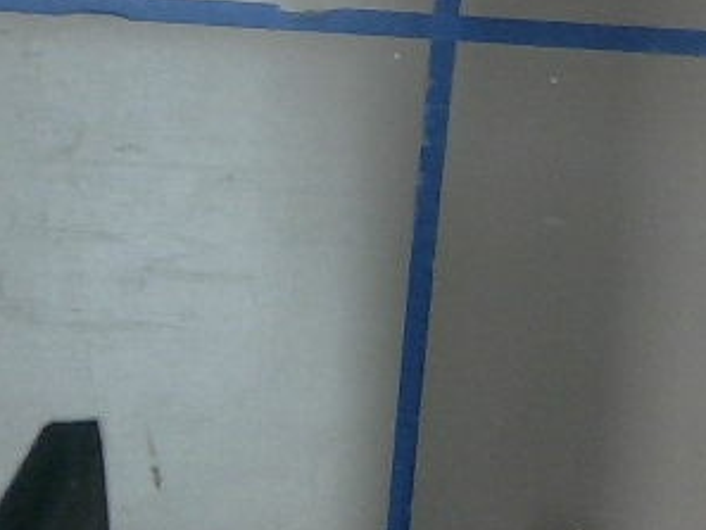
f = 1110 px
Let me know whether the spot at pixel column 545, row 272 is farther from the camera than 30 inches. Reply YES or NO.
NO
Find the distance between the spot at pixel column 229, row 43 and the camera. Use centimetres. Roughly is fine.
about 42 centimetres
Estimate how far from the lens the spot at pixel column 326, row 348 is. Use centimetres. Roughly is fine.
about 45 centimetres
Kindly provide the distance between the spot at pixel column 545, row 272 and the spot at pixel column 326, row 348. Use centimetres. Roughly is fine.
about 9 centimetres
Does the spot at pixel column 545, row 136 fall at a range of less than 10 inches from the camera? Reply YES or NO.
NO
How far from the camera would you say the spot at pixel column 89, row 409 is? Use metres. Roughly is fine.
about 0.46 metres
